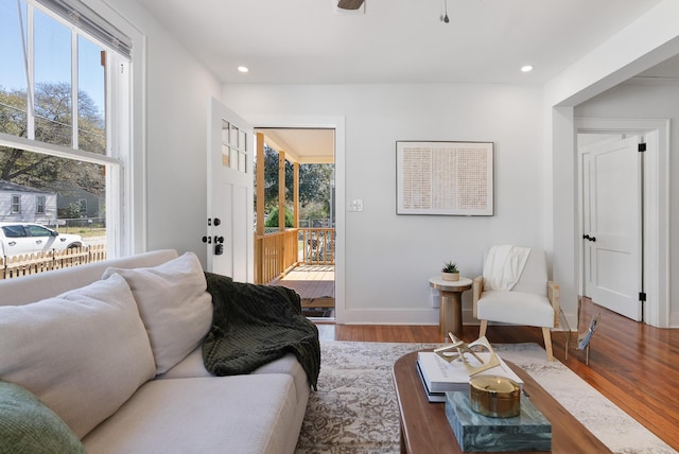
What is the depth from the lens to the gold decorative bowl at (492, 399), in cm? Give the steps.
Opposite edges: (469, 396), (521, 396)
True size across the line of sight ≈ 15.2 cm
Size in pixels = 521 - 469 = 52 px
Focal length ≈ 330 px
Depth = focal length * true size / size in pixels = 330 * 15.2 / 52 = 96.5 cm
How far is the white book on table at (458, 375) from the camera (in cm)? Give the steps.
Opposite edges: (423, 379), (521, 379)
True size across the line of sight ≈ 36.2 cm
Size in pixels = 521 - 423 = 98 px
Depth = focal length * true size / size in pixels = 330 * 36.2 / 98 = 121.9 cm
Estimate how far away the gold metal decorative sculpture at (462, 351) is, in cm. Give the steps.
Opposite edges: (448, 333), (499, 365)
True size across the line of sight ≈ 23.6 cm
Size in pixels = sqrt((499 - 448)^2 + (365 - 333)^2) = 60 px
Depth = focal length * true size / size in pixels = 330 * 23.6 / 60 = 129.8 cm
